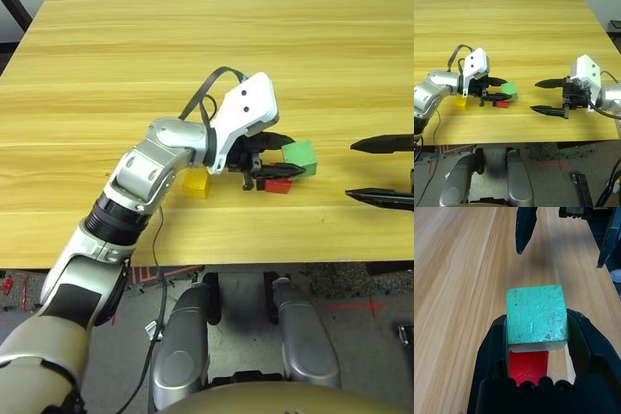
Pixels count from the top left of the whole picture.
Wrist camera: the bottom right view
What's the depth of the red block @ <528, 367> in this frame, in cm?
16.0 cm

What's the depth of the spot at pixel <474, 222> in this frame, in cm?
42.3 cm

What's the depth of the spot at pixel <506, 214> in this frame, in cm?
43.5 cm

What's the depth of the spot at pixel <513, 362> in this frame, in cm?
16.1 cm

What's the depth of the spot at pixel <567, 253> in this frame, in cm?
32.7 cm

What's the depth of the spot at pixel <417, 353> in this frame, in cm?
22.0 cm

